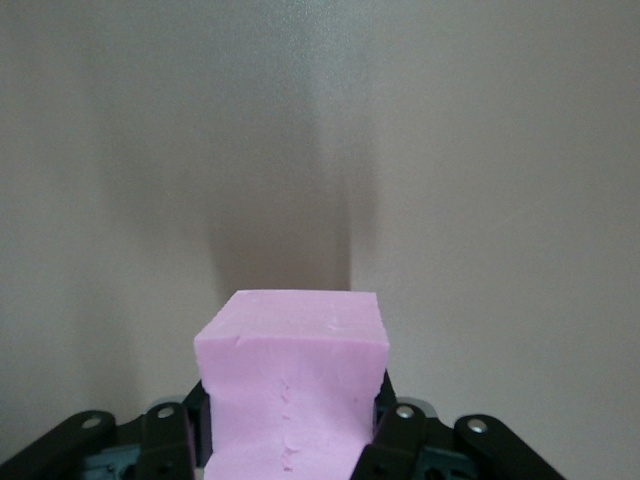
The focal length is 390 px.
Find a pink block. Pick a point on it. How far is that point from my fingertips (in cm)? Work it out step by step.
Where the fingertips would meet: at (298, 390), depth ≈ 16.4 cm
Pink block: at (292, 360), depth ≈ 12.5 cm
Forward = object depth − fingertip depth = 12.5 − 16.4 = -3.9 cm
Right of the fingertips ≈ 0.0 cm
Down from the fingertips ≈ -2.5 cm
Total distance = √(forward² + right² + down²) = √((-3.9)² + 0.0² + (-2.5)²) = 4.6 cm
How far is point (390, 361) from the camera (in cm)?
22.9
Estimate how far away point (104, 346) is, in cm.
21.7
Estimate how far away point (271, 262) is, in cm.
21.6
